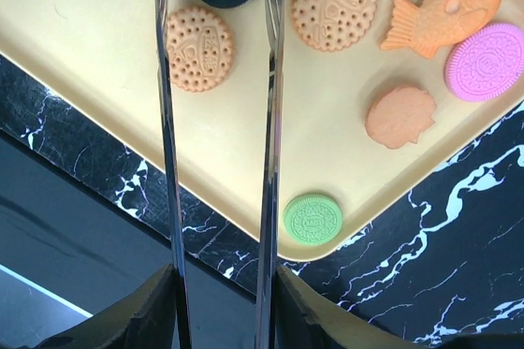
<question>To narrow the gap between the yellow fish near <445, 20> and the tan cookie near <200, 50> by nudging only the tan cookie near <200, 50>, which side of the tan cookie near <200, 50> do you touch, right or left, in the camera's view?
1) left
2) right</question>
<answer>1</answer>
<question>Sweeping across the picture rightward, which of the tan cookie near <200, 50> or the yellow fish near <445, 20> gets touched last?
1) the yellow fish
2) the tan cookie</question>
<answer>1</answer>
